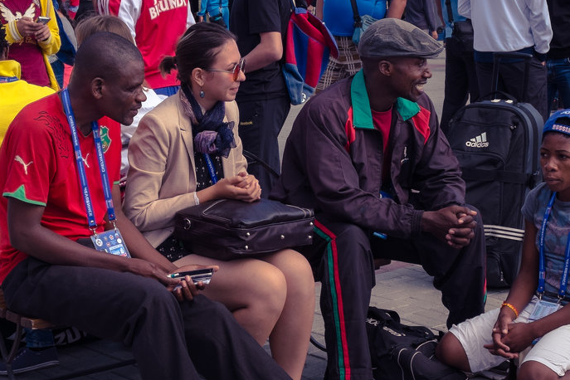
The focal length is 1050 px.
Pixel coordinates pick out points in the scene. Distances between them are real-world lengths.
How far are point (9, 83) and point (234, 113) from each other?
1.00m

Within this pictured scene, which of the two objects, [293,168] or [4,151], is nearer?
[4,151]

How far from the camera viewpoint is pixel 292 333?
13.4 feet

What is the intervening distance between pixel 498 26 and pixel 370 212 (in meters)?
4.02

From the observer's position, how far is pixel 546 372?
12.6 feet

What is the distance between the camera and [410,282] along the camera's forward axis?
241 inches

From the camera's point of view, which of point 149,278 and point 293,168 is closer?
point 149,278

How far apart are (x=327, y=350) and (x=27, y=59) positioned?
10.1ft

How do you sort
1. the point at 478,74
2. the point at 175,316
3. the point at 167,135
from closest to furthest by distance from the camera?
the point at 175,316 → the point at 167,135 → the point at 478,74

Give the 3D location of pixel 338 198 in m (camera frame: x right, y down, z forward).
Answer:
(0.22, 0.04, 4.26)

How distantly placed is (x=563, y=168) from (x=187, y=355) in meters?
1.63

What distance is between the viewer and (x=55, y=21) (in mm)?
6561

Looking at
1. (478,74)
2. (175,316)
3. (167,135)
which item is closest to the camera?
(175,316)

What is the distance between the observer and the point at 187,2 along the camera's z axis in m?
5.56

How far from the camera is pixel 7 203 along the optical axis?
380cm

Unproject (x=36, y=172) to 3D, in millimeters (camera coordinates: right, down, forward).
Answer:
(-865, -62, 3631)

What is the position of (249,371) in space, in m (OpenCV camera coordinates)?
(-0.12, 0.62, 3.56)

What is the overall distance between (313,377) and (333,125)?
1.14m

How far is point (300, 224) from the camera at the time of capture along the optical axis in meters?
4.06

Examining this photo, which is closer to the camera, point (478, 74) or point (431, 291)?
point (431, 291)

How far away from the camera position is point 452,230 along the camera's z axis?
4242 mm

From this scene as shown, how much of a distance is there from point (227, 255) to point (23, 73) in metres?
2.84

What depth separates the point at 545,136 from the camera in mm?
4152
